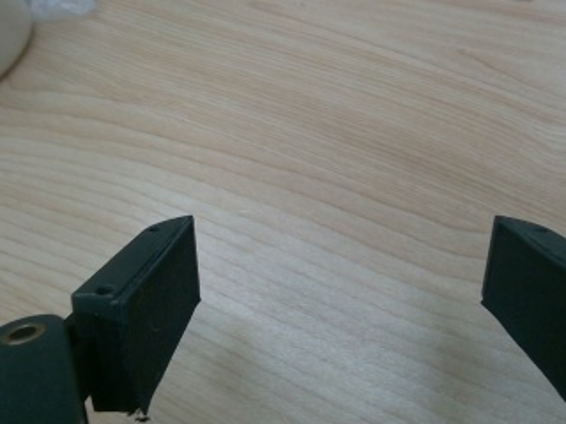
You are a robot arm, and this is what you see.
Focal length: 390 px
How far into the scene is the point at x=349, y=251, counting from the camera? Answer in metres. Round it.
0.13 m
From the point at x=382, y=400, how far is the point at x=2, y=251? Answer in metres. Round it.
0.14 m
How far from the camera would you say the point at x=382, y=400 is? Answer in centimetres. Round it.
11 cm
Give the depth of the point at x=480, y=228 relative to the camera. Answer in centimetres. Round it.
13 cm
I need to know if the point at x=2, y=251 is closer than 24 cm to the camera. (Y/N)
Y
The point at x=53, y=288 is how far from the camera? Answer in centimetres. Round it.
14 cm
